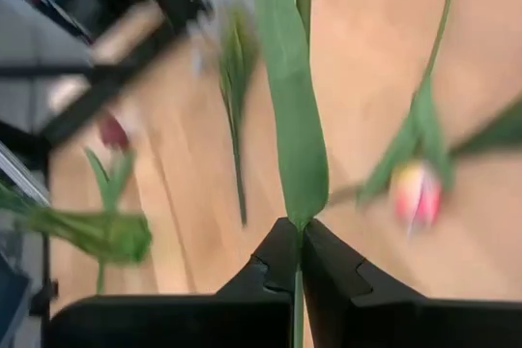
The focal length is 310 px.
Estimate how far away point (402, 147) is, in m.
0.24
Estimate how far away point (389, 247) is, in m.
0.24
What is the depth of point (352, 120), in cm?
29.8
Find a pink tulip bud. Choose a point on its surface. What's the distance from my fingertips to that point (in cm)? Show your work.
Where the fingertips would meet: at (302, 228), depth ≈ 10.9 cm
Pink tulip bud: at (416, 184), depth ≈ 22.1 cm
Forward = object depth − fingertip depth = 22.1 − 10.9 = 11.2 cm
Right of the fingertips ≈ 9.2 cm
Down from the fingertips ≈ -1.2 cm
Straight-line distance = √(forward² + right² + down²) = √(11.2² + 9.2² + (-1.2)²) = 14.5 cm
